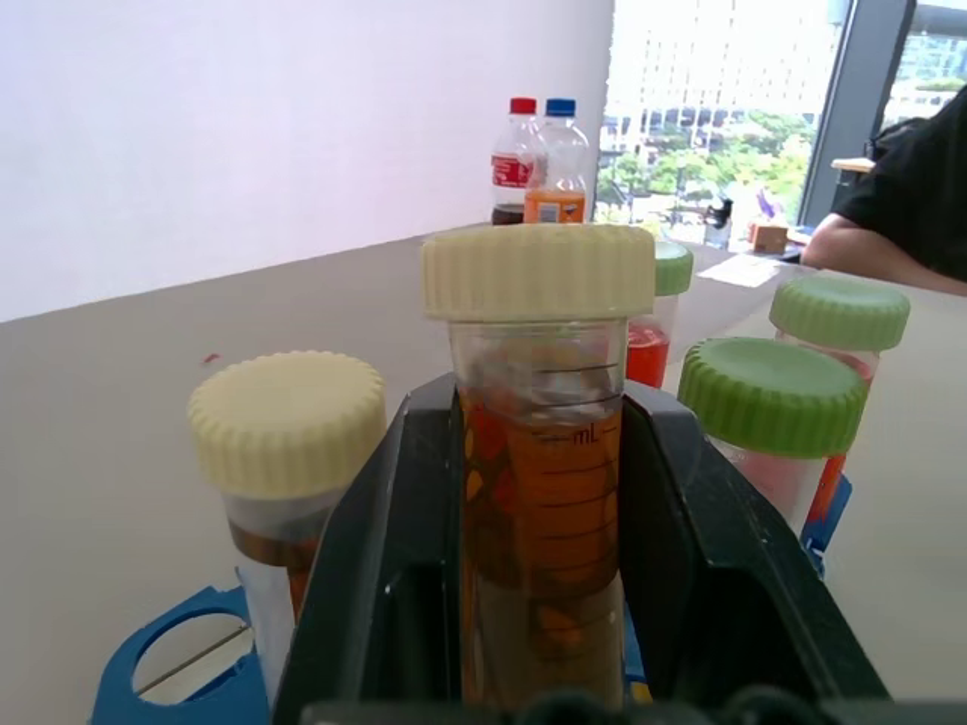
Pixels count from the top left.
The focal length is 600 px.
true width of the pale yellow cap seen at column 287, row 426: 34 mm
